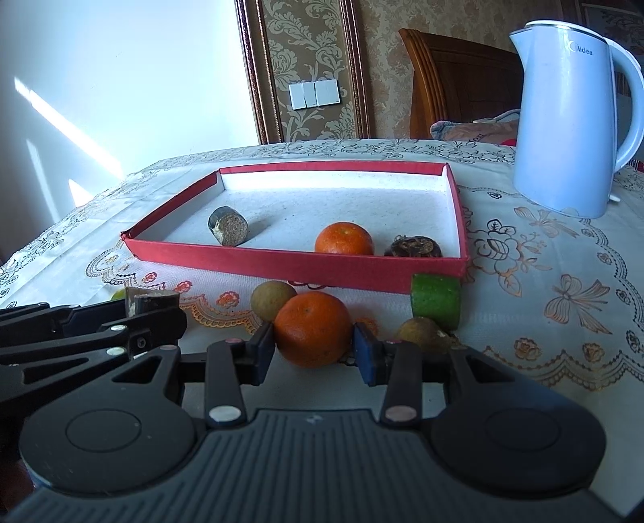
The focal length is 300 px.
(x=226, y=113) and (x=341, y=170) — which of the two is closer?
(x=341, y=170)

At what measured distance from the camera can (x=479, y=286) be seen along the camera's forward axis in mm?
194

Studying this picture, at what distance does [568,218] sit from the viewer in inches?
9.68

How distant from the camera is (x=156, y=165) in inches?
29.36

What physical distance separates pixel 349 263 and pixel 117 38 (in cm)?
108.5

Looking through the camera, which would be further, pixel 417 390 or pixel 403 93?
pixel 403 93

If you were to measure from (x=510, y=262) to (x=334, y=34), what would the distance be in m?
1.001

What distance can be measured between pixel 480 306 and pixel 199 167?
0.602 m

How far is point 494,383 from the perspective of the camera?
60 millimetres

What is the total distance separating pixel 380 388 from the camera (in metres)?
0.144

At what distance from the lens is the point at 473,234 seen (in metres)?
0.250

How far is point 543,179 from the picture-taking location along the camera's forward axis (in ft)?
0.892

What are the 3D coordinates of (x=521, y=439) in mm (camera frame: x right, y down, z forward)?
(42, 37, 40)

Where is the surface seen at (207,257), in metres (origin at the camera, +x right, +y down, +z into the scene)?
(-0.088, 0.003, 0.240)

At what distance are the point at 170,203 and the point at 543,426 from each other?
393 millimetres

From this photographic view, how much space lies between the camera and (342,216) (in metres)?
0.304

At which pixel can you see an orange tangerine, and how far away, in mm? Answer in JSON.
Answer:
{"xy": [312, 329], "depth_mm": 131}

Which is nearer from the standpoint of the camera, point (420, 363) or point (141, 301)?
point (420, 363)
